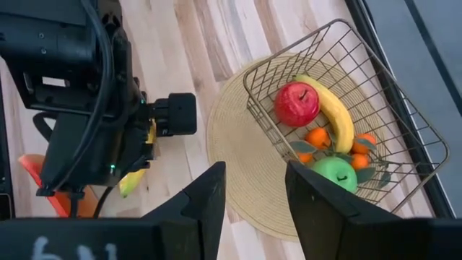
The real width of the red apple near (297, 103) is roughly 7.9 centimetres.
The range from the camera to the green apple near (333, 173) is 38.6 centimetres.
